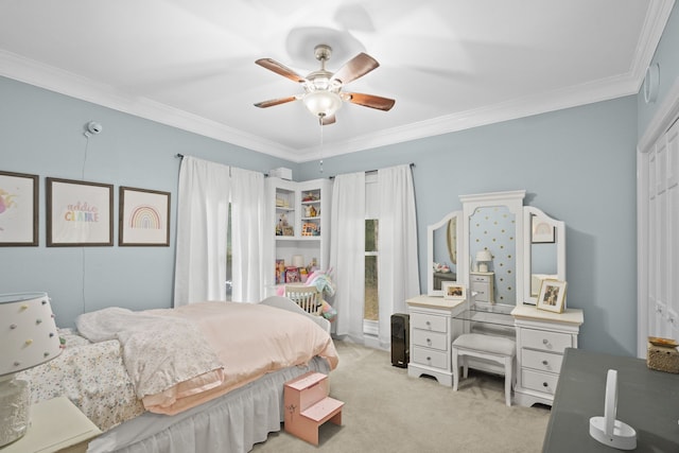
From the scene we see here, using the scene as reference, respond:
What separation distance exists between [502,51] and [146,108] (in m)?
3.22

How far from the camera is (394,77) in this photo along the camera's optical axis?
110 inches

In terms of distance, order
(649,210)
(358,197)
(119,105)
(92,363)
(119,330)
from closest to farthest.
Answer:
(92,363), (119,330), (649,210), (119,105), (358,197)

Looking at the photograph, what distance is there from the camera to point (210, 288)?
380cm

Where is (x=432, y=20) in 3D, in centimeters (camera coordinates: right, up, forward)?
(58, 128, 207)

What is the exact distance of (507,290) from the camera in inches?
129

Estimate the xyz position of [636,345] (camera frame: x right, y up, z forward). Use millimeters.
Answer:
(2510, -1006, 2820)

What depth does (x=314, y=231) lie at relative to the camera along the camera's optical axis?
195 inches

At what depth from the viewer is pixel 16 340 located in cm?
106

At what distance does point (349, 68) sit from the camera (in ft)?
6.90

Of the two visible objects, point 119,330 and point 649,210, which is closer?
point 119,330

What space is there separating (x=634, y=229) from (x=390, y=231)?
91.5 inches

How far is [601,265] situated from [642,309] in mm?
442

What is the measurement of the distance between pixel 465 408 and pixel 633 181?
2.40 meters

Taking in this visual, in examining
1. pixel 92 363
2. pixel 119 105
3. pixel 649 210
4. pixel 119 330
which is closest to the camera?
pixel 92 363

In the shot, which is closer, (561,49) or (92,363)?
(92,363)

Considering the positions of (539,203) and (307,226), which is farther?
(307,226)

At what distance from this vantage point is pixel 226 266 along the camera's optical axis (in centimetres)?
403

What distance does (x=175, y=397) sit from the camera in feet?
6.09

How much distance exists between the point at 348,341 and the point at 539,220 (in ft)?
9.14

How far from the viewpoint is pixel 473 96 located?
3191 mm

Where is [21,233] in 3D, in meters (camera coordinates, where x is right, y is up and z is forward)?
(-2.44, -0.06, 2.56)

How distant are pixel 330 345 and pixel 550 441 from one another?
7.19 ft
